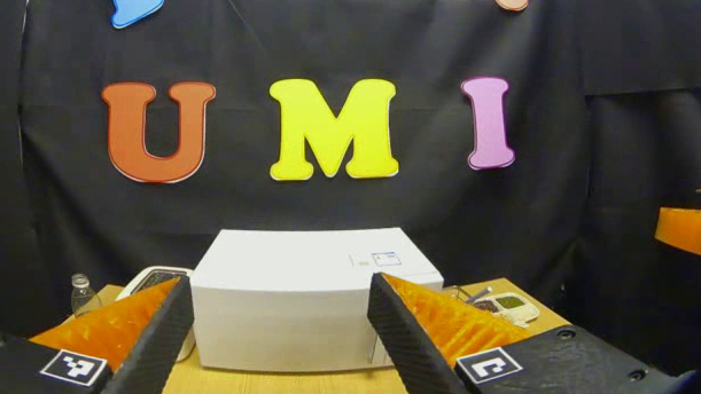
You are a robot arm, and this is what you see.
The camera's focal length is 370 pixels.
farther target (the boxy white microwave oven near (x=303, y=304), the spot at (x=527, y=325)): The spot at (x=527, y=325)
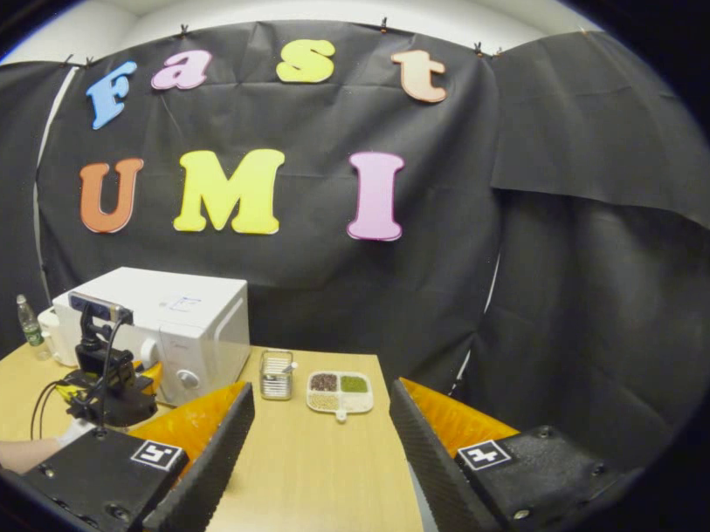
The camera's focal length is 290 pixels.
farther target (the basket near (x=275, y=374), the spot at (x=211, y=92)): The spot at (x=211, y=92)
